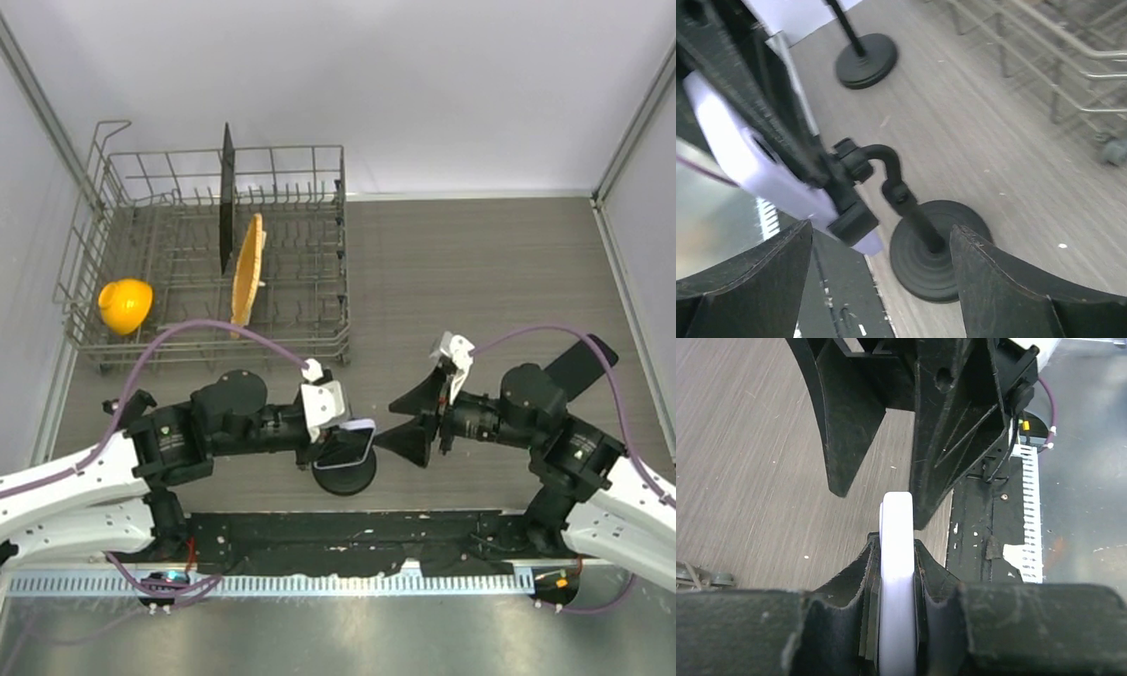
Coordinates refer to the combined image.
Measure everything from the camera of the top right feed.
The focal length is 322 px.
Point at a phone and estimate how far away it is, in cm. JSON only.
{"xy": [746, 153], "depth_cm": 11.3}
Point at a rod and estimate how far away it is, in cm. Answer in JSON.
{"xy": [846, 24], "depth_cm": 46.4}
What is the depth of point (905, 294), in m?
0.344
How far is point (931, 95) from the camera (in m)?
0.453
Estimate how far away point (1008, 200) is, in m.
0.348
